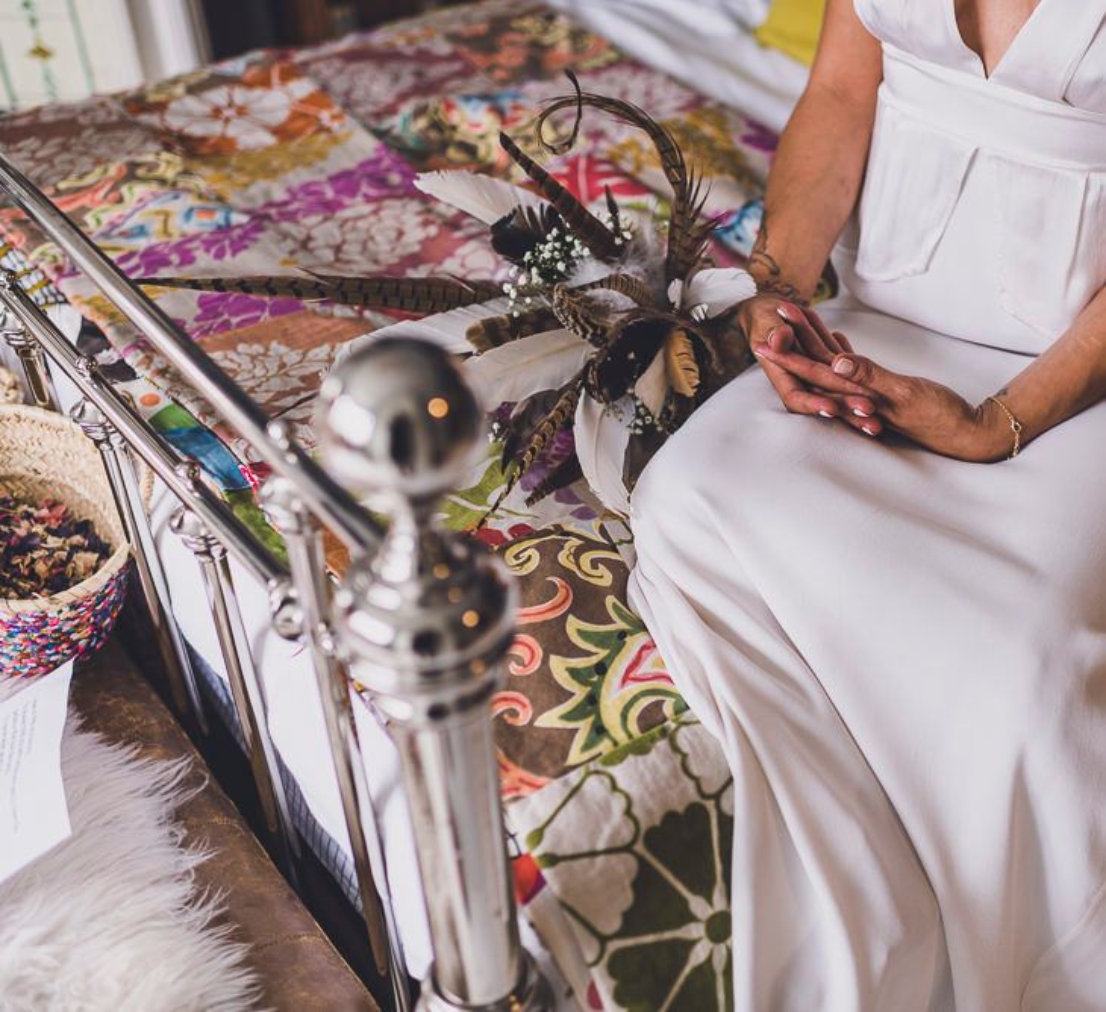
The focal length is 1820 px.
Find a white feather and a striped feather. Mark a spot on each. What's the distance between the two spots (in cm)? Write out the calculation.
White feather: pixel (434, 327), depth ~ 134.1 cm
Striped feather: pixel (347, 290), depth ~ 129.5 cm
Difference in the image plane ~ 6.2 cm
Depth difference = 134.1 - 129.5 = 4.6 cm
Total distance = sqrt(difference in the image plane**2 + depth difference**2) = sqrt(6.2**2 + 4.6**2) = 7.7 cm
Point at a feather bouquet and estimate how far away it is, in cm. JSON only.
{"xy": [567, 311], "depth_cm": 132.6}
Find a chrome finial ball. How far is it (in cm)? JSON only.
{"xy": [399, 420], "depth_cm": 88.8}
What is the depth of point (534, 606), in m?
1.259
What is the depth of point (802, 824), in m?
1.132
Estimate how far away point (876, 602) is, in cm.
119.4
